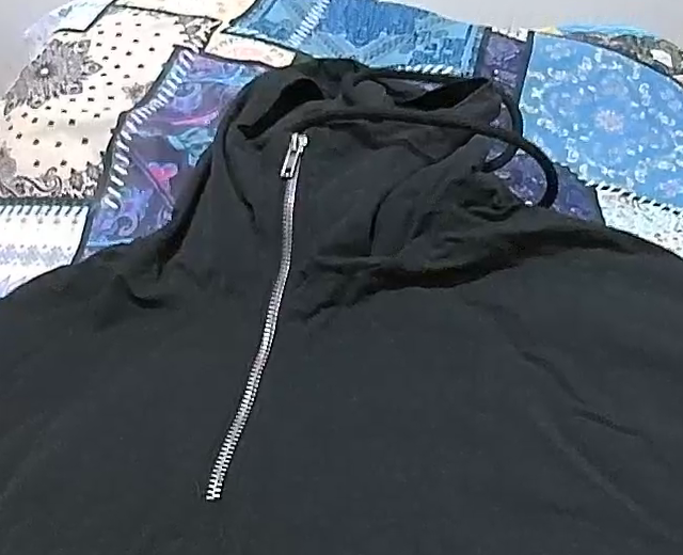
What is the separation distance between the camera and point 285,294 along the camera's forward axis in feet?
1.049

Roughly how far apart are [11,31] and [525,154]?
148.9cm

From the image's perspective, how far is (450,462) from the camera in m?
0.229

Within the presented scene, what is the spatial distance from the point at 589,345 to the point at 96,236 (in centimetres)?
37.2

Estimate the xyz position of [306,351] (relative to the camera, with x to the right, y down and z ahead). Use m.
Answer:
(-0.016, 0.033, 0.293)

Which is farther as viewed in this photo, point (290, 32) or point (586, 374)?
point (290, 32)

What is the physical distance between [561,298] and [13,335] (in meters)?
0.303

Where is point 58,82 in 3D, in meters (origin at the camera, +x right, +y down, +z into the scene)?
(-0.260, -0.188, 0.551)

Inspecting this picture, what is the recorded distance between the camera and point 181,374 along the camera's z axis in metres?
0.303

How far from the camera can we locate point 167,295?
13.74 inches

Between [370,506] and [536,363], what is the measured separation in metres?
0.091

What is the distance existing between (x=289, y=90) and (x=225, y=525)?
1.003 feet

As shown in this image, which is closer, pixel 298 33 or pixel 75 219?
pixel 75 219

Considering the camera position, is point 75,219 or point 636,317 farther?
point 75,219

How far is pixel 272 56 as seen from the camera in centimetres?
60.8

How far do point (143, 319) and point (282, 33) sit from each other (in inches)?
16.06

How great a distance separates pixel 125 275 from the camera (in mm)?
361

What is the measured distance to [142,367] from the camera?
0.312 metres

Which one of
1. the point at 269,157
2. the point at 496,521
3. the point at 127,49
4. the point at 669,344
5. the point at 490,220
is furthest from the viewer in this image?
the point at 127,49

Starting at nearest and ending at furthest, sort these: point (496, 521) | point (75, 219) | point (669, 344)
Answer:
point (496, 521) < point (669, 344) < point (75, 219)

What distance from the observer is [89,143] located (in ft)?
1.691

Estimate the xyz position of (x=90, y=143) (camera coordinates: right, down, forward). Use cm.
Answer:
(-20.8, -11.7, 51.5)

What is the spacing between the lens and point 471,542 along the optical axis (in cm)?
19.7
